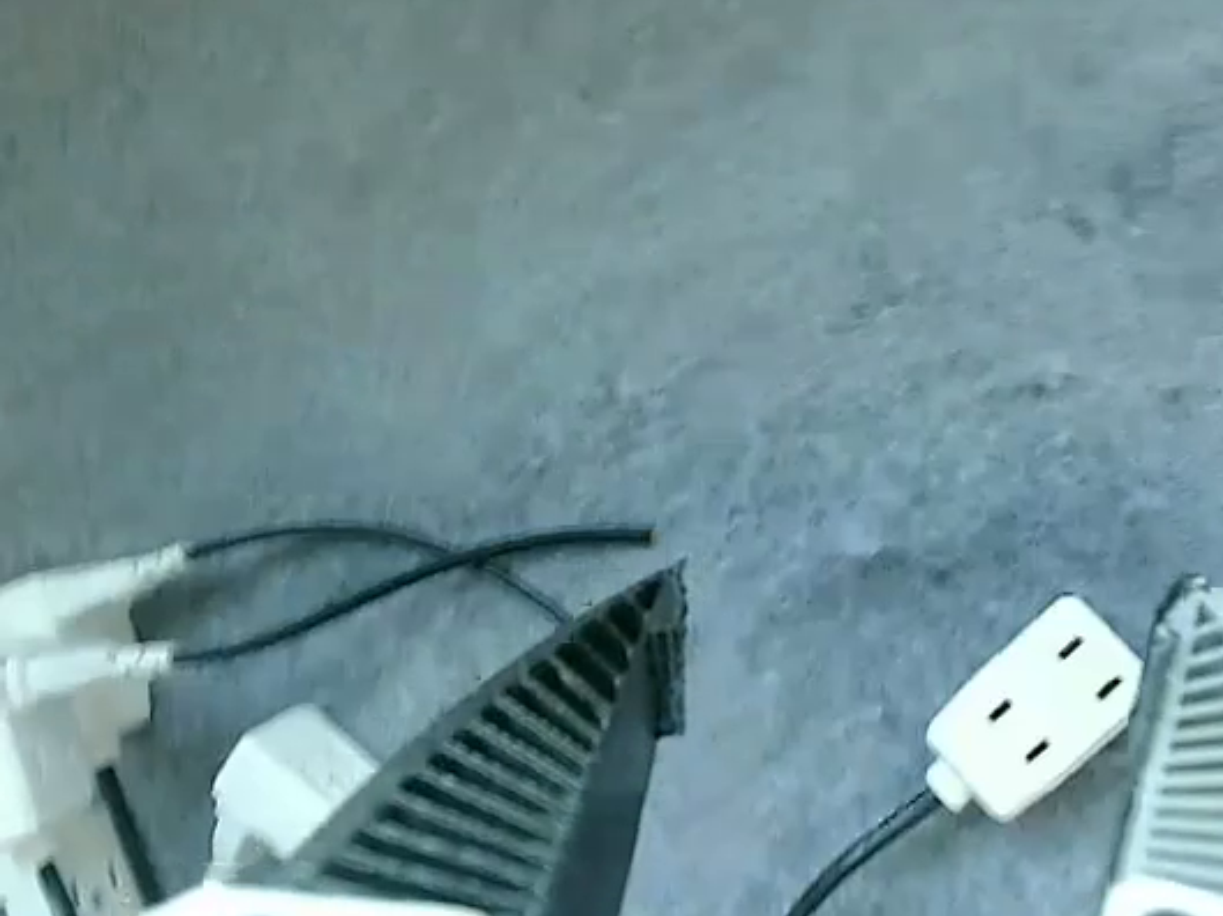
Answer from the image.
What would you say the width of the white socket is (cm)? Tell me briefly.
I'd estimate 3.1 cm.
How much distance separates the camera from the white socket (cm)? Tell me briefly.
Looks like 23.9 cm.
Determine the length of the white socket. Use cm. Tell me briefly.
My estimate is 5.7 cm.
